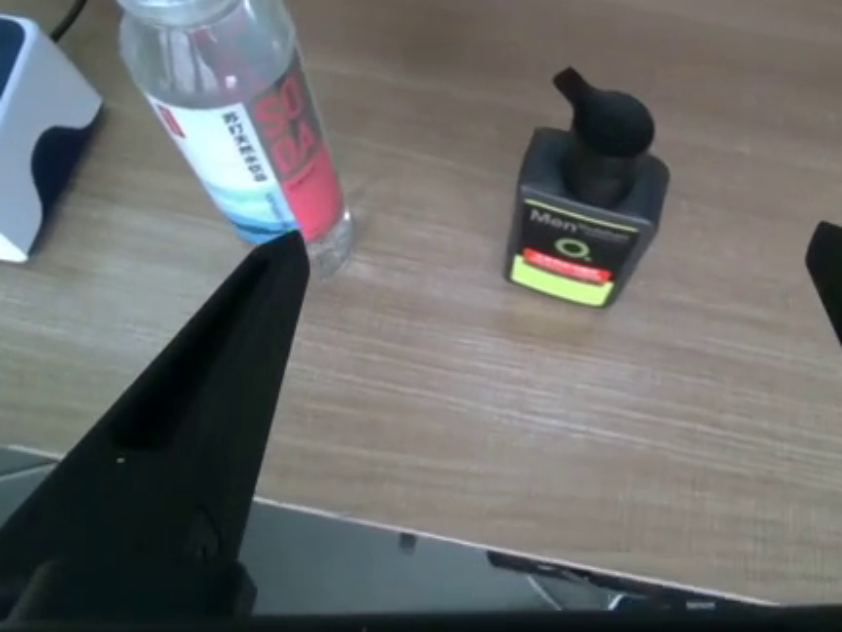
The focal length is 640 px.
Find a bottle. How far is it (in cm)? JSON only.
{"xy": [209, 45], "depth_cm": 20.6}
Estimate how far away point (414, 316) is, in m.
0.352
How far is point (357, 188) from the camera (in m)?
0.379
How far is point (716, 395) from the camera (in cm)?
34.7
